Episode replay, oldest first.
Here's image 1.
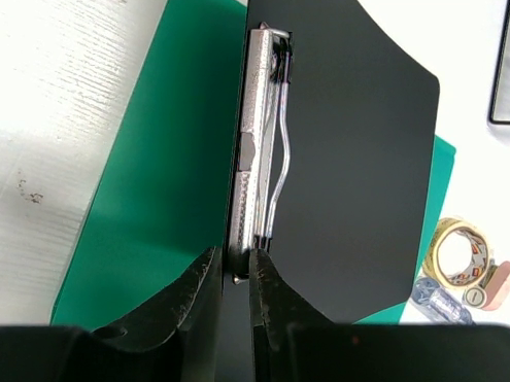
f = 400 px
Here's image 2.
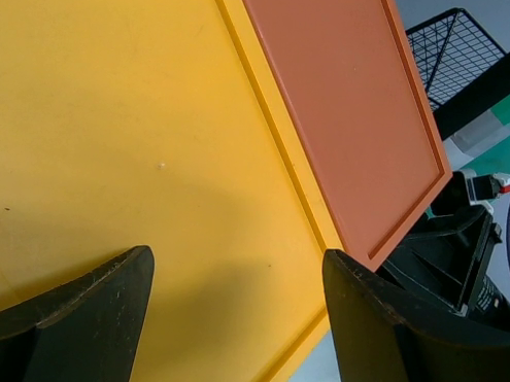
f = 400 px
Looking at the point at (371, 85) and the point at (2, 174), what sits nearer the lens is the point at (2, 174).
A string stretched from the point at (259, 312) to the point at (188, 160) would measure 7.4 centimetres.
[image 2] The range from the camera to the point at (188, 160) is 16.3 centimetres.
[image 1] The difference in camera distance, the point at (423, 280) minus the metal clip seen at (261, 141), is 26.7 centimetres.
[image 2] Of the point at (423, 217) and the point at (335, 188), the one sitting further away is the point at (423, 217).
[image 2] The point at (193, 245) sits 15.9 centimetres from the camera.
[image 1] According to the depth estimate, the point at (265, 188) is 15.6 centimetres from the camera.
